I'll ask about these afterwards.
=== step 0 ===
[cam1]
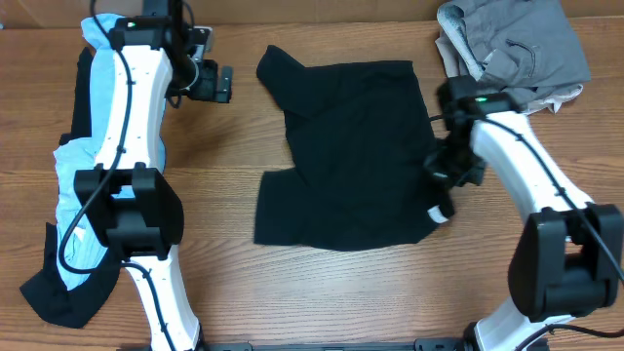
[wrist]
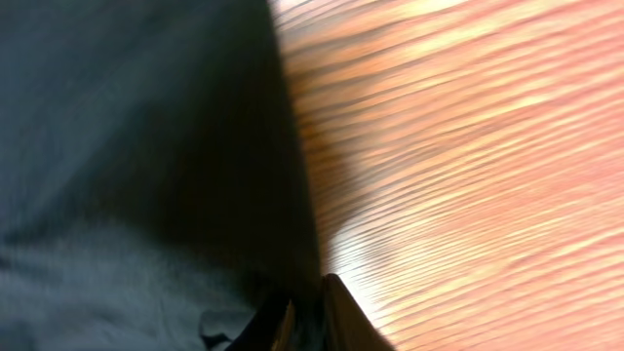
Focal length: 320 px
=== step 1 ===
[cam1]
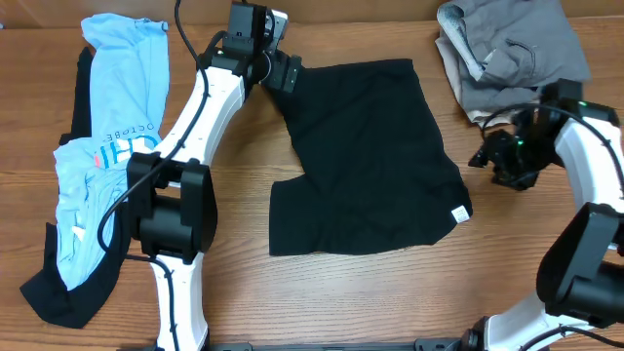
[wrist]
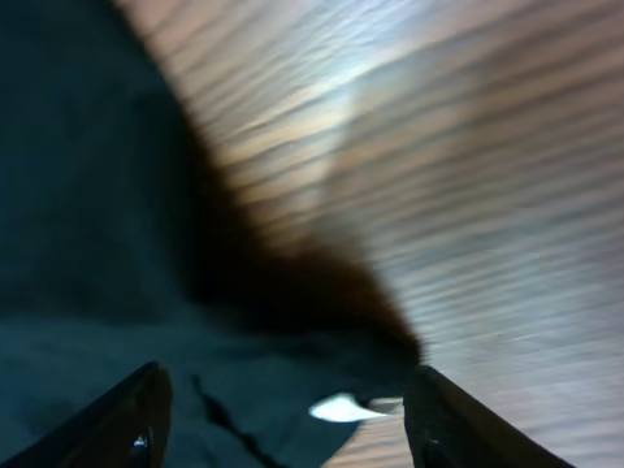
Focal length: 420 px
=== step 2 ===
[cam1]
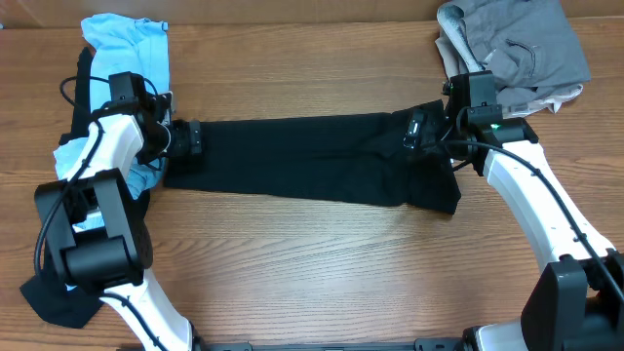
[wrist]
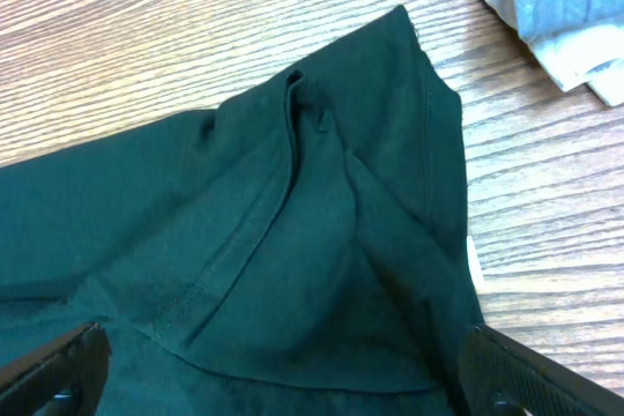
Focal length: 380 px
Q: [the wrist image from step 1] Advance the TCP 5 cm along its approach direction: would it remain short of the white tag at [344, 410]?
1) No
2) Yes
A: 2) Yes
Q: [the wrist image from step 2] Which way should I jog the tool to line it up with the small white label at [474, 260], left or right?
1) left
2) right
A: 2) right
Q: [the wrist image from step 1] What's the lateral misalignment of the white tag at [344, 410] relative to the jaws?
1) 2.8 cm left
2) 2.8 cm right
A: 2) 2.8 cm right
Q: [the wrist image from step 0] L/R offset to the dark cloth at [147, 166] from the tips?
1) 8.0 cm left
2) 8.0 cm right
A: 1) 8.0 cm left
